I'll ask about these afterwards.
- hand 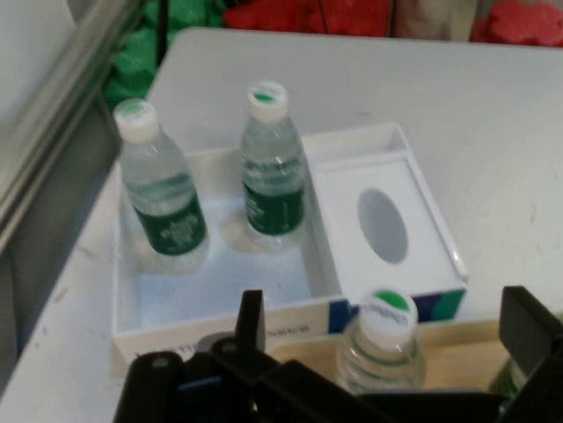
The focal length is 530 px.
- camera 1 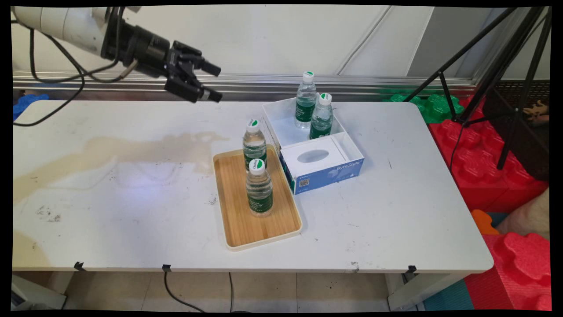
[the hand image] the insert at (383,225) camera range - 50.2 cm.
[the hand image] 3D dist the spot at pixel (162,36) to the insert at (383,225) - 52.0 cm.
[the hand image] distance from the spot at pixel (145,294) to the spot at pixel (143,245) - 5.6 cm.
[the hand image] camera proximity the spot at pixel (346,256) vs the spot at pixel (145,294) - The spot at pixel (346,256).
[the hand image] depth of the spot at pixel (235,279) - 54.5 cm.
